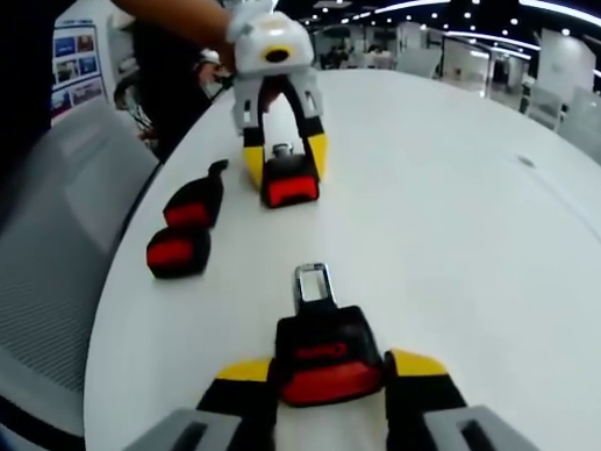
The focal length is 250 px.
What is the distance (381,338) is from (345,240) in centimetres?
8.4

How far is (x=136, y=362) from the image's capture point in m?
0.123

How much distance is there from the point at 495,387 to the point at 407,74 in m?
1.608

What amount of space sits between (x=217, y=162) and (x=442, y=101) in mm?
654

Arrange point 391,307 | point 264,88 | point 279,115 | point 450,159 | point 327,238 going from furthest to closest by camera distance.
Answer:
point 279,115
point 450,159
point 264,88
point 327,238
point 391,307

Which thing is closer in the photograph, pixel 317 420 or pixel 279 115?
pixel 317 420

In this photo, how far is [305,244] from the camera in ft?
0.621

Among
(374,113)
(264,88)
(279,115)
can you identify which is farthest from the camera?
(279,115)

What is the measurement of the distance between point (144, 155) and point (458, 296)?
490 millimetres

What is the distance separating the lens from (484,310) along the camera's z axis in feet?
0.395

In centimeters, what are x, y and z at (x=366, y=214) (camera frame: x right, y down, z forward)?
(5.8, -1.0, 20.9)

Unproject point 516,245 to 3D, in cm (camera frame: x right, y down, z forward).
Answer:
(19.2, 1.3, 15.5)

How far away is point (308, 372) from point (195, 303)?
0.104 meters

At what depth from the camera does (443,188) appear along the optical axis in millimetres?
228

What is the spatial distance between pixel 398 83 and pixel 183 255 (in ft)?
3.434

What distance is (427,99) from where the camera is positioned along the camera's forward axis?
1.939 feet

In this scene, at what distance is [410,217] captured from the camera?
19.8cm

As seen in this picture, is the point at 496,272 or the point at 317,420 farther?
the point at 496,272

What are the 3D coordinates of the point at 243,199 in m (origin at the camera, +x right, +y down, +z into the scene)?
(-0.060, -0.028, 0.253)

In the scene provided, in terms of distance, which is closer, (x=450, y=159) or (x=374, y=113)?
(x=450, y=159)

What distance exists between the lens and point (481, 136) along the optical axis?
358 mm

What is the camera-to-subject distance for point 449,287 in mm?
140

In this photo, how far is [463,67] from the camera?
3721 mm
